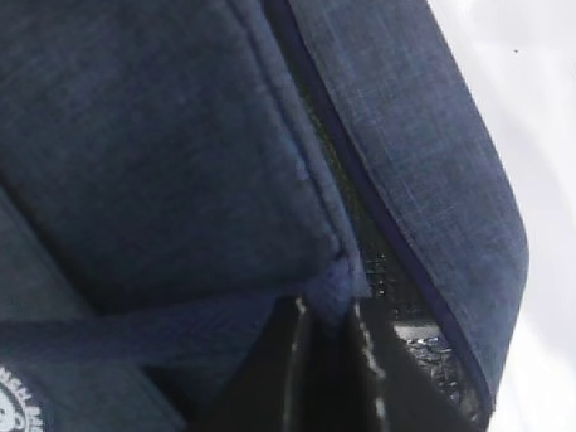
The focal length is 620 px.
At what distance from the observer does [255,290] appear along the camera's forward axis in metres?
0.12

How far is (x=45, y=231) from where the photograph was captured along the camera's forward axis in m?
0.13

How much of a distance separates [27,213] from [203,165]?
42 mm

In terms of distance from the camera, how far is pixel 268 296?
11.2cm

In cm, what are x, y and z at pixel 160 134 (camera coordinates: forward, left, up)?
(11.4, 2.3, 1.5)

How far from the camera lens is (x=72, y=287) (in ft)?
0.43

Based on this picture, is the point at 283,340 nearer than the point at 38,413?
Yes

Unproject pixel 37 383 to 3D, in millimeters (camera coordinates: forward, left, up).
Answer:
(152, 59, -39)

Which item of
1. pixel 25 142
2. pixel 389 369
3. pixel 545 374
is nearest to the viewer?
pixel 389 369

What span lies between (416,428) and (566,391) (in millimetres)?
389

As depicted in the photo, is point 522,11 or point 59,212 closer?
point 59,212

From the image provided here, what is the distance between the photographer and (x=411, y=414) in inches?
3.08

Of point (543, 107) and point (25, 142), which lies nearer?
point (25, 142)

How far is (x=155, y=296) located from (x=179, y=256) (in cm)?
1.2

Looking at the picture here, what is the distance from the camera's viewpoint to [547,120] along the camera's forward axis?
495 millimetres

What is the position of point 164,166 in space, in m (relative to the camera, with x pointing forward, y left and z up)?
(0.116, 0.023, 0.009)

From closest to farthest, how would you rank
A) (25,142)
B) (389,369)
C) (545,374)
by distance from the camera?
(389,369) → (25,142) → (545,374)

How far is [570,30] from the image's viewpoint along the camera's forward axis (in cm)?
56.1

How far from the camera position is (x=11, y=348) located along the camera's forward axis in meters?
0.13

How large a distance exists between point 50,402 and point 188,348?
56 millimetres

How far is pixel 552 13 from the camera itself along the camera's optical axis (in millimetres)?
551

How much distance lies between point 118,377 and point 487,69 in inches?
15.95

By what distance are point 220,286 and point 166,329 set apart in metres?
0.01
